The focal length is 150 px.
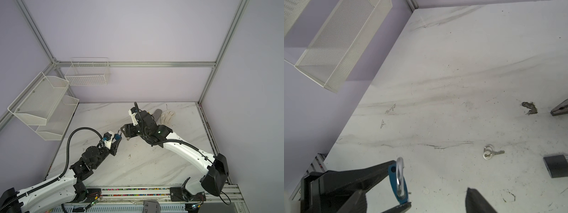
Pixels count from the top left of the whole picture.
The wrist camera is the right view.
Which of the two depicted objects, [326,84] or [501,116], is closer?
[501,116]

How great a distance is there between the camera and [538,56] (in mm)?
369

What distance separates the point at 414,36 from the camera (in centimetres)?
60.5

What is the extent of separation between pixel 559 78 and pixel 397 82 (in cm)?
42.6

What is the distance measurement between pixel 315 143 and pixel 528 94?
695 millimetres

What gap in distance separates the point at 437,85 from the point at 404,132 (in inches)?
6.42

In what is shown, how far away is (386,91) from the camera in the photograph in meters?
0.553

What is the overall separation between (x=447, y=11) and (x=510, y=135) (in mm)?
463

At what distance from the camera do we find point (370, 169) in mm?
165

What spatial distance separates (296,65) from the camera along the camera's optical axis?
431mm

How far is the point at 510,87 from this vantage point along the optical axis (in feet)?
1.208

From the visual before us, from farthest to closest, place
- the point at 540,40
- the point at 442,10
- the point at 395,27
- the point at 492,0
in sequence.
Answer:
the point at 395,27 > the point at 442,10 > the point at 492,0 > the point at 540,40

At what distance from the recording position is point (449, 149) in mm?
370

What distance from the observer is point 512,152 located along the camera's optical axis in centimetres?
31.6

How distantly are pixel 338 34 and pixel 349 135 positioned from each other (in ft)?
1.073

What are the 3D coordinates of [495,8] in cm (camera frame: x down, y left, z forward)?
(-27.3, -20.3, 48.1)

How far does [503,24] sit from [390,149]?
0.454 meters

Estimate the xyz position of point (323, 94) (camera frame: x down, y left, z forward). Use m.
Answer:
(-0.041, 0.371, 0.531)

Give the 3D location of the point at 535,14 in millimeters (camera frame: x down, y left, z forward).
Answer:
(-215, -272, 415)

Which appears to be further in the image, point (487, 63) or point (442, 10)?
point (442, 10)

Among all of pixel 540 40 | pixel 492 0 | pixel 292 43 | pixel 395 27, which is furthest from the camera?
pixel 395 27

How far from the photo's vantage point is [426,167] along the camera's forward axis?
14.77 inches
